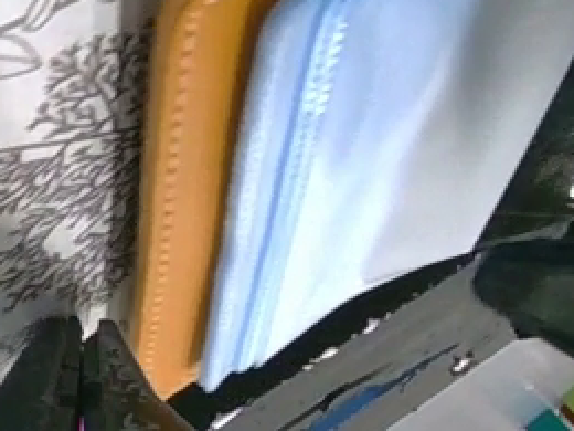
Q: How much distance separates the camera from the point at 343,334? A rough figure will do.
A: about 259 millimeters
Q: In the actual world, the point at 54,394 is how far from the point at 334,301? A rough figure will do.
A: about 83 millimeters
Q: Of the point at 334,301 and the point at 58,27, which lies nearer to the camera?
A: the point at 58,27
Q: How far into the scene is the point at 360,237, counting from the camera? A rough figure will do.
A: about 167 millimeters
